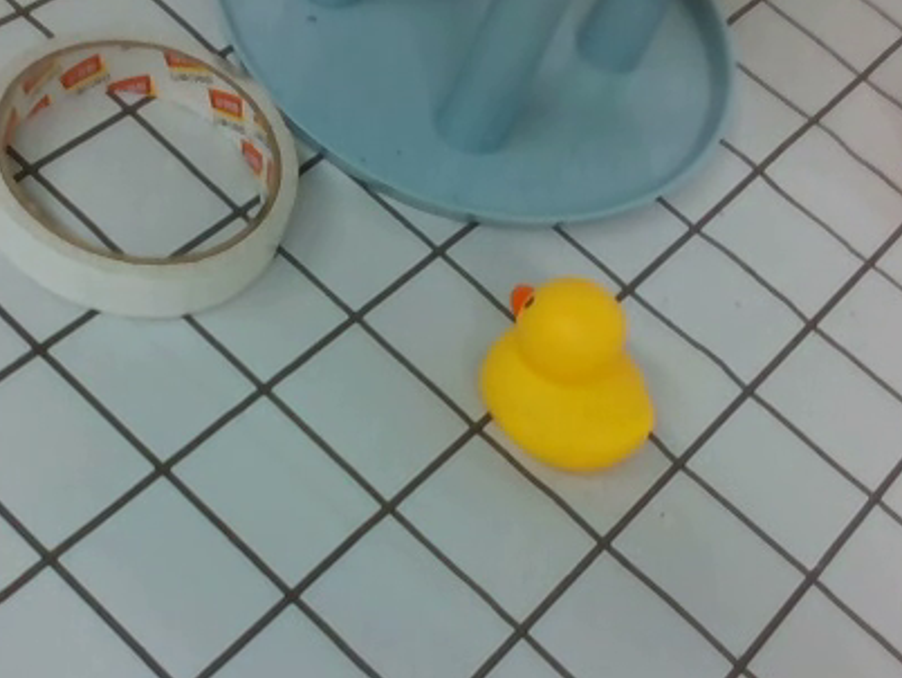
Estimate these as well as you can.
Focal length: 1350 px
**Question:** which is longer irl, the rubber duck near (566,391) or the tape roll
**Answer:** tape roll

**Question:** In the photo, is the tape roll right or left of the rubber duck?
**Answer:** left

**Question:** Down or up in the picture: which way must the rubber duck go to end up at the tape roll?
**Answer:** up

